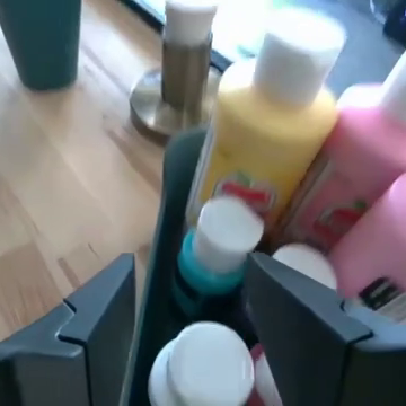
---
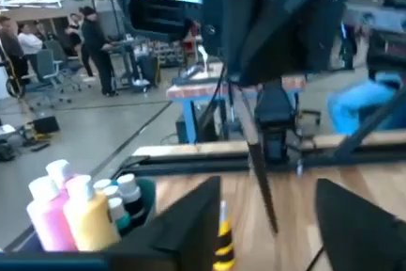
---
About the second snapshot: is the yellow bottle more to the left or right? Left
